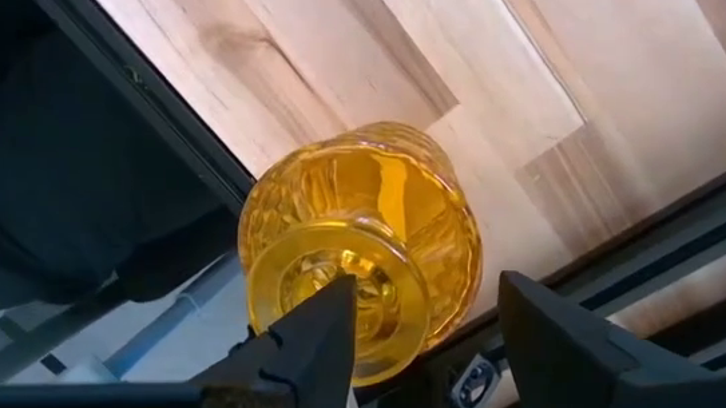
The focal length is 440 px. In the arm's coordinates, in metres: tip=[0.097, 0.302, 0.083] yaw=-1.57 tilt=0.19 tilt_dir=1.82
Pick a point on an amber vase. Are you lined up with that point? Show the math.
Amber vase: at (360, 245)
Where the gripper would land: (429, 292)
Error right in the image ≈ -0.016 m
Error up in the image ≈ 0.015 m
Image right, in the arm's axes = (cos(yaw), sin(yaw)) = (cos(-1.57), sin(-1.57)) = (0.001, -1.000)
Image up, in the arm's axes = (-sin(yaw), cos(yaw)) = (1.000, 0.001)
Move = error right · image right + error up · image up = -0.016 · (0.001, -1.000) + 0.015 · (1.000, 0.001) = (0.015, 0.016) m
New position = tip + move = (0.097, 0.302) + (0.015, 0.016) = (0.112, 0.318) m
Length of the move = √(0.015² + 0.016²) = 0.022 m
Lined up (within 0.02 m)? 0.022 ≥ 0.02, so no
